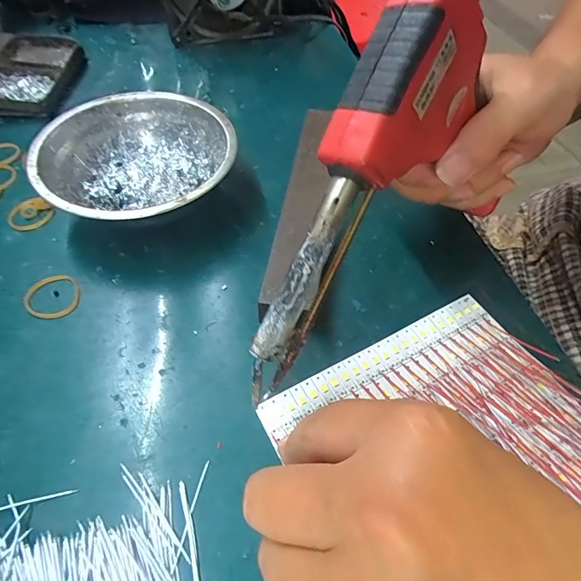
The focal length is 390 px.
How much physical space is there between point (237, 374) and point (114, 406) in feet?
0.206

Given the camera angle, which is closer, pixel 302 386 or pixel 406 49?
pixel 406 49

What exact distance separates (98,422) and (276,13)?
1.395ft

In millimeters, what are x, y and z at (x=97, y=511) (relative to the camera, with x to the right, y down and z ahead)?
(-83, 95, 169)

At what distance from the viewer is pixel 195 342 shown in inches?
8.55

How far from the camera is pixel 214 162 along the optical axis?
28.4 cm

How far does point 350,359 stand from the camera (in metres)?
0.212

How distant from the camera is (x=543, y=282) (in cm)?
29.7

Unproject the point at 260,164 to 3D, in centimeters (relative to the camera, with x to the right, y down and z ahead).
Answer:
(-2.3, -9.8, 30.6)

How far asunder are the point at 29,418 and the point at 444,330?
8.67 inches

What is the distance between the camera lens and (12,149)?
309 mm

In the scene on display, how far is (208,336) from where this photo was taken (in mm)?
219

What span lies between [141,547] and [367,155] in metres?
0.180

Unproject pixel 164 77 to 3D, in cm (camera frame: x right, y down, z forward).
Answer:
(-12.1, -20.5, 37.8)

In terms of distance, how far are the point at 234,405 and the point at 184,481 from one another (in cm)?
4.0

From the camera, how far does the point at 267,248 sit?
255mm

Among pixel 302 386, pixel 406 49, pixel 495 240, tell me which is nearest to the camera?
pixel 406 49

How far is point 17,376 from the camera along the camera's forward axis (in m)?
0.206

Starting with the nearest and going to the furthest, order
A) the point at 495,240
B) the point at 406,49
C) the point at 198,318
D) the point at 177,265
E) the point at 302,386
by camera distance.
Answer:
the point at 406,49, the point at 302,386, the point at 198,318, the point at 177,265, the point at 495,240

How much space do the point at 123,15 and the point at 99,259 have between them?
34.8 cm

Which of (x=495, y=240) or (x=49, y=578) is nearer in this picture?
(x=49, y=578)

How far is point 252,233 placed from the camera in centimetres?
26.4

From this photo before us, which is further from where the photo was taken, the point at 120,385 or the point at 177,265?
the point at 177,265
